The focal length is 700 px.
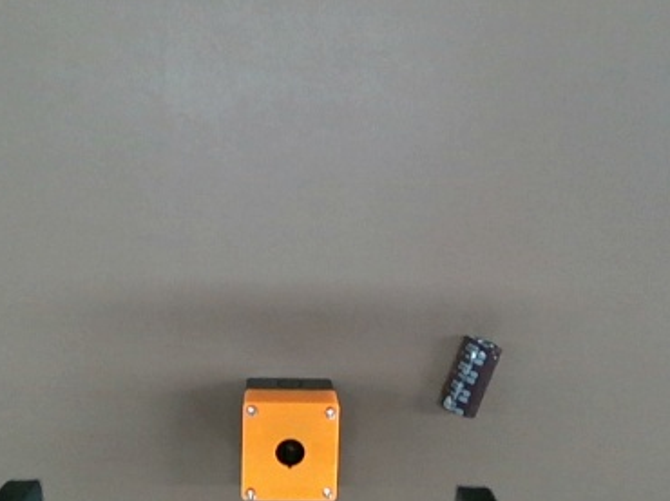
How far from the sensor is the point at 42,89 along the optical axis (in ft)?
1.743

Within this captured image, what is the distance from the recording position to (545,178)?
0.575 m

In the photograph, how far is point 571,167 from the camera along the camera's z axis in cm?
57.5

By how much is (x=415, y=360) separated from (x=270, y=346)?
120mm

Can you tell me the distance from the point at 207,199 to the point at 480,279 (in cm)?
23.1

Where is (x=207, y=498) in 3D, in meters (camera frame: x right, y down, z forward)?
(-0.108, 0.209, 0.585)

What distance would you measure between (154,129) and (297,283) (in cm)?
16.6

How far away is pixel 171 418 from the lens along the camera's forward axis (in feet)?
1.881

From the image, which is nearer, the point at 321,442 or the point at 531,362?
the point at 321,442

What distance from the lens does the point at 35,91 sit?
53.1cm

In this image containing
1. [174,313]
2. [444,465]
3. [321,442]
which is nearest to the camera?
[321,442]

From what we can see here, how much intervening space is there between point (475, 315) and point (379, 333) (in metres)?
0.081

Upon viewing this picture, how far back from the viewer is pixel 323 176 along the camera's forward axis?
0.559 metres

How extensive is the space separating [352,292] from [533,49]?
24.0 centimetres

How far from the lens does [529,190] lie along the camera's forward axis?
575 mm

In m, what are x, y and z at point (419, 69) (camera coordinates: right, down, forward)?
(0.066, -0.142, 0.555)

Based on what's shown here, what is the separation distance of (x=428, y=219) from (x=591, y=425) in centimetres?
22.8

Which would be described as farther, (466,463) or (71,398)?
(466,463)

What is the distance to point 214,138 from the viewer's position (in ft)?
1.796

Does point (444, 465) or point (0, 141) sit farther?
point (444, 465)

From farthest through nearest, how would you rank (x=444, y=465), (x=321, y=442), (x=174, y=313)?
(x=444, y=465)
(x=174, y=313)
(x=321, y=442)

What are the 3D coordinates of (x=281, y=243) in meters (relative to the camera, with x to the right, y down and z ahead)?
(-0.043, -0.006, 0.563)

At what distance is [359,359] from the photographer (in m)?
0.581
